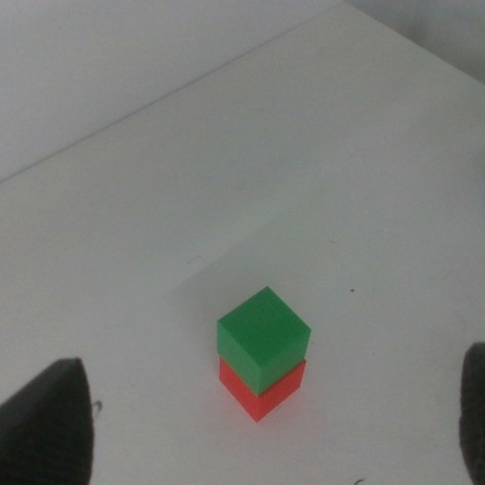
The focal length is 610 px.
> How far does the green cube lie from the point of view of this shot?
approx. 43.1 centimeters
